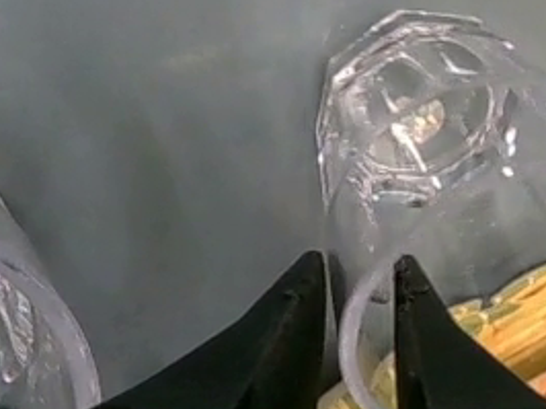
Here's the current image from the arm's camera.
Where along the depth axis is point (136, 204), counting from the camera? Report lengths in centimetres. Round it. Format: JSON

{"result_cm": 18}

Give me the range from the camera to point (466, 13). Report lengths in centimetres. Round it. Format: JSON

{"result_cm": 19}

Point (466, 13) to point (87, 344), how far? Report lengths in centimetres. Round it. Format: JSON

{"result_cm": 12}

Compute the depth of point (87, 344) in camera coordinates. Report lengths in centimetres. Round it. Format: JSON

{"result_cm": 18}

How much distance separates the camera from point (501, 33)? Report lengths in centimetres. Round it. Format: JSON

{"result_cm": 19}

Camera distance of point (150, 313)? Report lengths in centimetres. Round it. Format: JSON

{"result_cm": 19}

